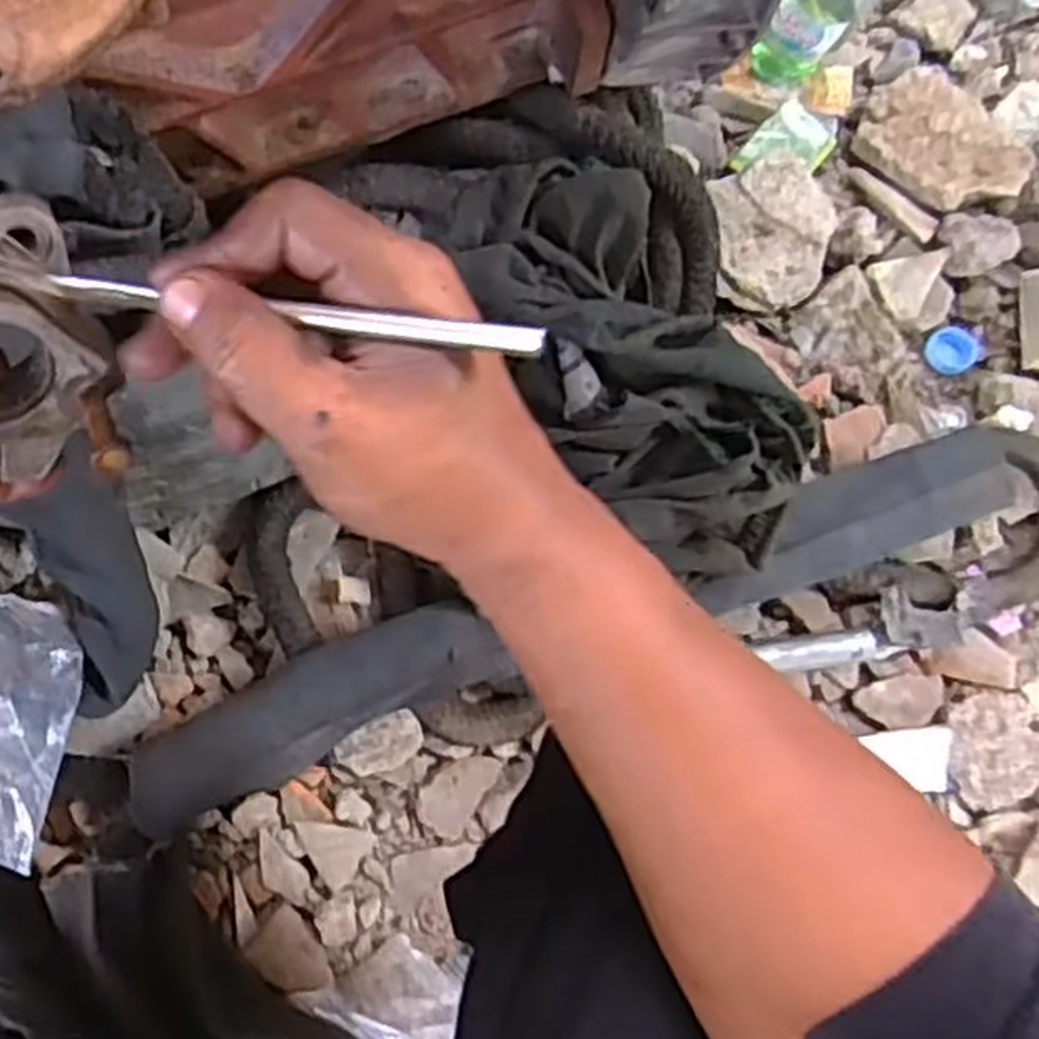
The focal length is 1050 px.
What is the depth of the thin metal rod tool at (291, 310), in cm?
28.8
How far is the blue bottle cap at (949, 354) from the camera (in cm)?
76.8
